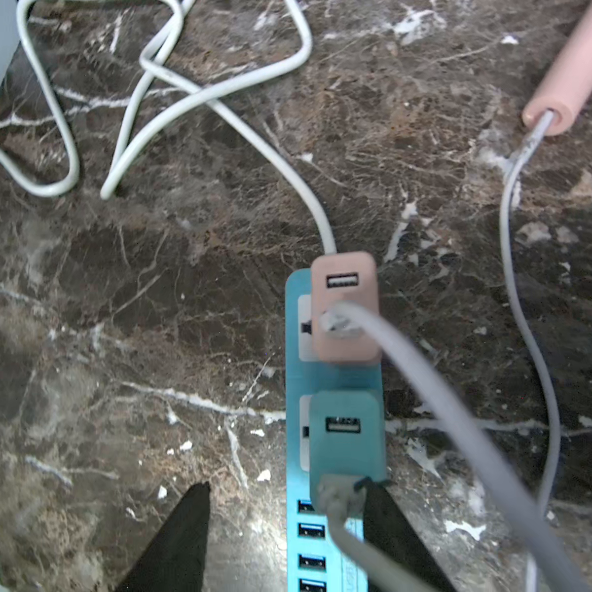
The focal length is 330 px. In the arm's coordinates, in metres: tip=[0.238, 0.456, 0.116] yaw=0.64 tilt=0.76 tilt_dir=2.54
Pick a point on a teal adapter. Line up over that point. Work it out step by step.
Teal adapter: at (346, 435)
Where the gripper would land: (306, 473)
Error right in the picture ≈ 0.014 m
Error up in the picture ≈ 0.012 m
Picture right, in the arm's axes = (cos(yaw), sin(yaw)) = (cos(0.64), sin(0.64)) = (0.802, 0.597)
Picture up, in the arm's axes = (-sin(yaw), cos(yaw)) = (-0.597, 0.802)
Move = error right × picture right + error up × picture up = 0.014 × (0.802, 0.597) + 0.012 × (-0.597, 0.802) = (0.004, 0.018) m
Target = tip + move = (0.238, 0.456) + (0.004, 0.018) = (0.242, 0.474) m
Length of the move = √(0.004² + 0.018²) = 0.018 m
Lined up before the move (within 0.02 m)? 0.018 < 0.02, so yes
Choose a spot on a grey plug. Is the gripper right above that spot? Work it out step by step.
Grey plug: at (337, 492)
Where the gripper would land: (306, 473)
Error right in the picture ≈ 0.011 m
Error up in the picture ≈ -0.005 m
Picture right, in the arm's axes = (cos(yaw), sin(yaw)) = (cos(0.64), sin(0.64)) = (0.802, 0.597)
Picture up, in the arm's axes = (-sin(yaw), cos(yaw)) = (-0.597, 0.802)
Move = error right × picture right + error up × picture up = 0.011 × (0.802, 0.597) + (-0.005) × (-0.597, 0.802) = (0.012, 0.003) m
Target = tip + move = (0.238, 0.456) + (0.012, 0.003) = (0.250, 0.459) m
Length of the move = √(0.012² + 0.003²) = 0.012 m
Lined up (within 0.02 m)? 0.012 < 0.02, so yes
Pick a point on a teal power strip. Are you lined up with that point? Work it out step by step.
Teal power strip: at (309, 554)
Where the gripper would land: (306, 473)
Error right in the picture ≈ -0.010 m
Error up in the picture ≈ -0.042 m
Picture right, in the arm's axes = (cos(yaw), sin(yaw)) = (cos(0.64), sin(0.64)) = (0.802, 0.597)
Picture up, in the arm's axes = (-sin(yaw), cos(yaw)) = (-0.597, 0.802)
Move = error right × picture right + error up × picture up = -0.010 × (0.802, 0.597) + (-0.042) × (-0.597, 0.802) = (0.017, -0.040) m
Target = tip + move = (0.238, 0.456) + (0.017, -0.040) = (0.255, 0.416) m
Length of the move = √(0.017² + (-0.040)²) = 0.043 m
Lined up (within 0.02 m)? 0.043 ≥ 0.02, so no
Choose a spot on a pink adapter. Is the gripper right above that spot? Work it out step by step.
Pink adapter: at (345, 348)
Where the gripper would land: (306, 473)
Error right in the picture ≈ 0.015 m
Error up in the picture ≈ 0.041 m
Picture right, in the arm's axes = (cos(yaw), sin(yaw)) = (cos(0.64), sin(0.64)) = (0.802, 0.597)
Picture up, in the arm's axes = (-sin(yaw), cos(yaw)) = (-0.597, 0.802)
Move = error right × picture right + error up × picture up = 0.015 × (0.802, 0.597) + 0.041 × (-0.597, 0.802) = (-0.012, 0.042) m
Target = tip + move = (0.238, 0.456) + (-0.012, 0.042) = (0.226, 0.498) m
Length of the move = √((-0.012)² + 0.042²) = 0.044 m
Lined up (within 0.02 m)? 0.044 ≥ 0.02, so no
